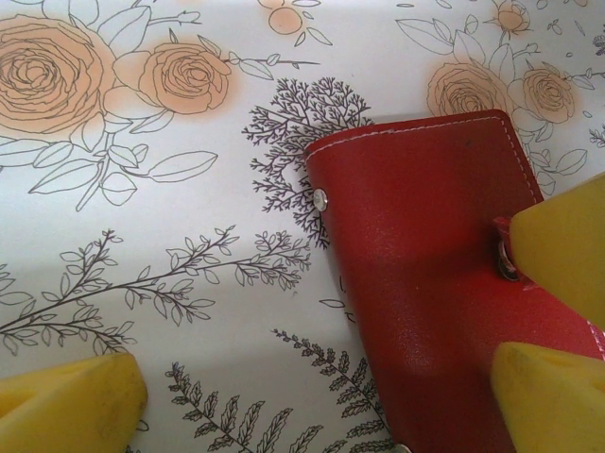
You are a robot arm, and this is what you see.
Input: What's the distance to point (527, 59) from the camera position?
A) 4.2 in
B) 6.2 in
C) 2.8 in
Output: B
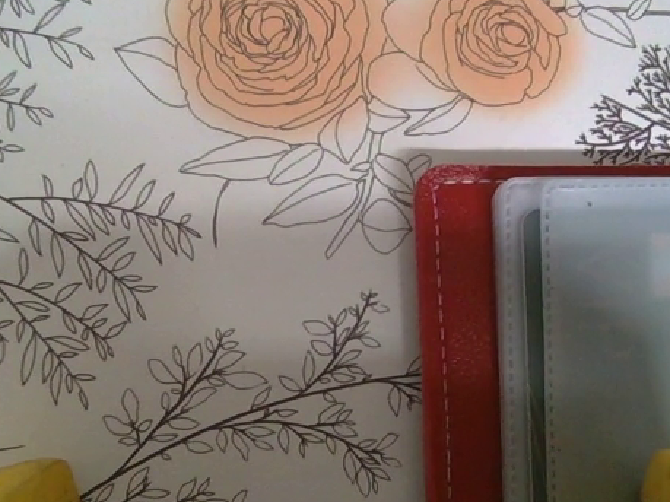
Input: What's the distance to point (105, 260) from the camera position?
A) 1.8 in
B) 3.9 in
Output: B
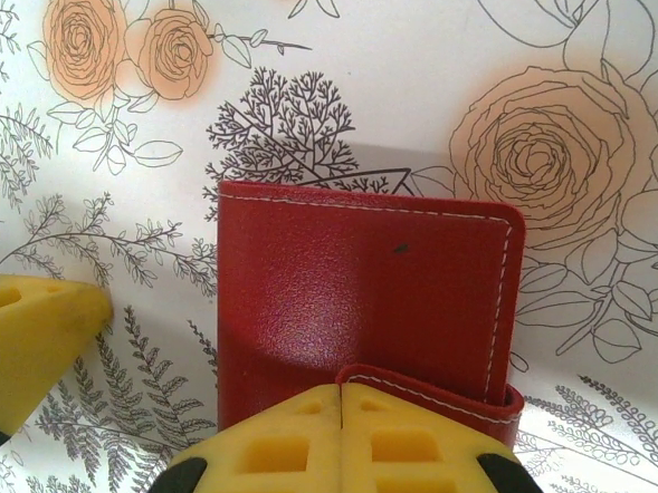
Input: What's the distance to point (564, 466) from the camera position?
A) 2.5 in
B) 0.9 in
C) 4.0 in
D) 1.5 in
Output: C
